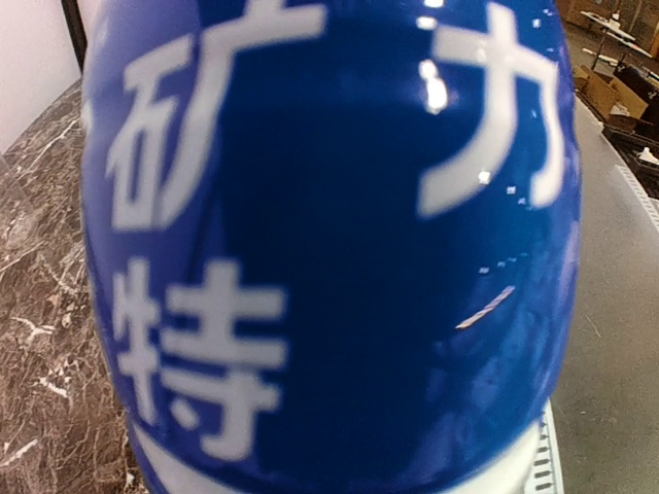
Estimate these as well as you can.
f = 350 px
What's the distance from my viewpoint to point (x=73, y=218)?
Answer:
Around 0.367 meters
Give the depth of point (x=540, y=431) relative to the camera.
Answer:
Around 0.231 meters
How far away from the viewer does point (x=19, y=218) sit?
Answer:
Around 0.364 meters
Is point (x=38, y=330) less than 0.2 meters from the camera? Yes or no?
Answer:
No
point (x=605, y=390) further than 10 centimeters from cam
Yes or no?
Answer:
Yes
